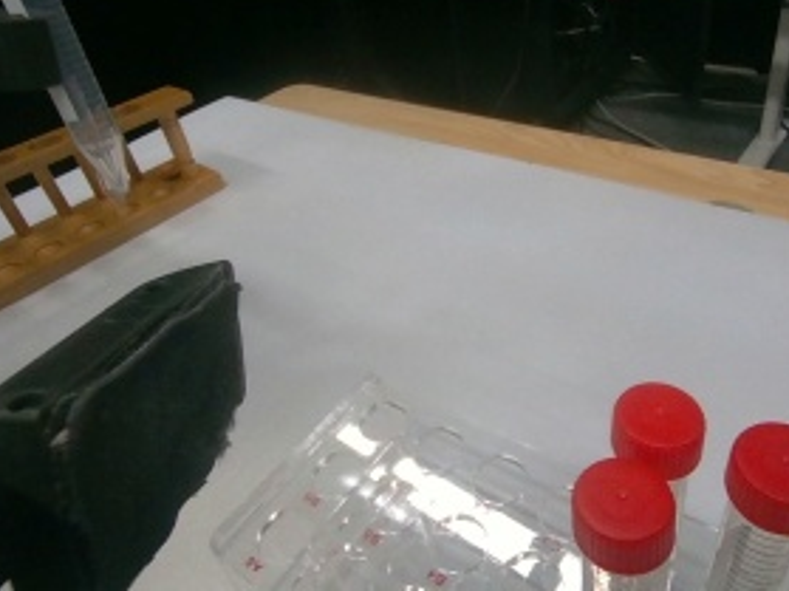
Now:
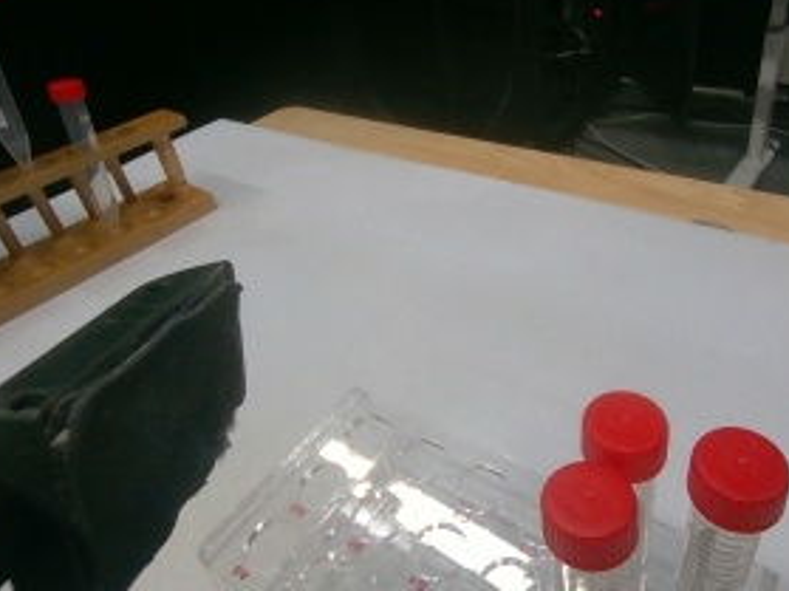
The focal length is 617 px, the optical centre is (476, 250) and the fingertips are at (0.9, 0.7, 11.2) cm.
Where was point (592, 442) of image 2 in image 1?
[624, 437]
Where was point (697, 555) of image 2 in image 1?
[731, 554]
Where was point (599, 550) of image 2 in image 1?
[635, 554]
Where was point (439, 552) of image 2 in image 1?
[459, 545]
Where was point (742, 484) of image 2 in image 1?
[786, 485]
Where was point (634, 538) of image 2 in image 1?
[671, 541]
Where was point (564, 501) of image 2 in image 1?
[596, 501]
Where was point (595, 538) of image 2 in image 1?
[631, 541]
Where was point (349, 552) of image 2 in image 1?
[364, 544]
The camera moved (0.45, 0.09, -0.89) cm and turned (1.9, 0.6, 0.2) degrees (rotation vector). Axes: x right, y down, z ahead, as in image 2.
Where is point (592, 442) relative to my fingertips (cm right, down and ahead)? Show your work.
In image 1: (624, 437)
Lens distortion: small
Without the rotation = (624, 437) rotated by (-1.9, -0.6, -0.2) degrees = (619, 459)
Shift in x = 619 - 592 = 27 px
Pixels from centre = 619 - 476 = 143 px
Depth = (focal length · move right - pixels from centre · move ahead) / shift = (617 · 0.45 - 143 · (-0.89)) / 27 = (277.65 - (-127.27)) / 27 = 404.92 / 27 = 15.0 cm
Right of the camera = (x - centre x) · depth / focal length = (592 - 476) · 15.0 / 617 = 2.8 cm
Down from the camera = (y - centre y) · depth / focal length = (442 - 250) · 15.0 / 617 = 4.7 cm
From the fingertips = (right, down, depth) - fingertips = (2.8, 4.7, 15.0) - (0.9, 0.7, 11.2) = (1.9, 4.0, 3.8) cm
Would the fingertips close on that exact spot? no
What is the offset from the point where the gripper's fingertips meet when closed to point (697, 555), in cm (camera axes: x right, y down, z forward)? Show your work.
In image 1: (731, 554)
Lens distortion: small
Without the rotation = (731, 554) rotated by (-1.9, -0.6, -0.2) degrees = (729, 578)
Shift in x = 729 - 697 = 32 px
Pixels from centre = 729 - 476 = 253 px
Depth = (focal length · move right - pixels from centre · move ahead) / shift = (617 · 0.45 - 253 · (-0.89)) / 32 = (277.65 - (-225.17)) / 32 = 502.82 / 32 = 15.7 cm
Right of the camera ≈ 5.7 cm
Down from the camera ≈ 7.9 cm
From the fingertips = (right, down, depth) - fingertips = (5.7, 7.9, 15.7) - (0.9, 0.7, 11.2) = (4.8, 7.2, 4.5) cm
Would the fingertips close on that exact spot? no
